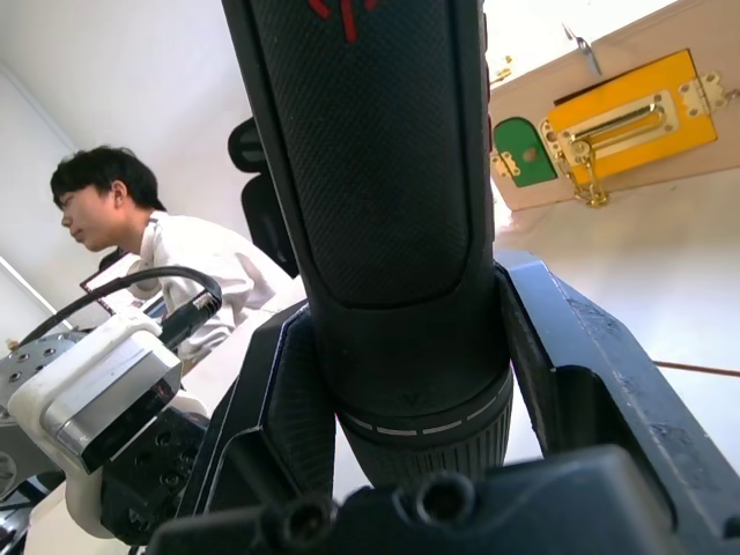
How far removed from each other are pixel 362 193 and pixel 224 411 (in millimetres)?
37

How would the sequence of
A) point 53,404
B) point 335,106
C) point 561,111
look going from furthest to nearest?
point 561,111
point 53,404
point 335,106

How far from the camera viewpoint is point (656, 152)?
1.007 ft

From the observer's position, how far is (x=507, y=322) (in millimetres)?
75

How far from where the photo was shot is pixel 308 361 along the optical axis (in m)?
0.079

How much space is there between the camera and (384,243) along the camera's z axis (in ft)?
0.209

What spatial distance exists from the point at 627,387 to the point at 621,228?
11.82 inches

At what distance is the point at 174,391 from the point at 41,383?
0.142ft

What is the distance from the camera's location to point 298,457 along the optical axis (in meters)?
0.068

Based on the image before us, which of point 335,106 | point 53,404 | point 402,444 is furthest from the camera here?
point 53,404

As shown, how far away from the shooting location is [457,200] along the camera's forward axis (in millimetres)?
62

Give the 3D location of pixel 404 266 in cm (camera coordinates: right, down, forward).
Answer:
(0.5, -0.1, 6.5)

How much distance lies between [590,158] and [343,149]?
12.95 inches

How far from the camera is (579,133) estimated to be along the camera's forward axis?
1.082 feet

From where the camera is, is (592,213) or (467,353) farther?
(592,213)

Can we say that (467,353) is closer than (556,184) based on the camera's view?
Yes

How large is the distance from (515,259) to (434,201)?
28 millimetres

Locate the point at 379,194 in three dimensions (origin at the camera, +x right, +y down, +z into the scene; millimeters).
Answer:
(1, -11, 61)

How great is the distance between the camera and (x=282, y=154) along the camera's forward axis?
0.061m

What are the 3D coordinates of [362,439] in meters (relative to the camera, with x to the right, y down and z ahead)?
(-0.002, 0.032, 0.086)

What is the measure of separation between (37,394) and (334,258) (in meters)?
0.132

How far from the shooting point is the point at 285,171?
6.2 cm

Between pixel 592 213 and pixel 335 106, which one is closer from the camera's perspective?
pixel 335 106
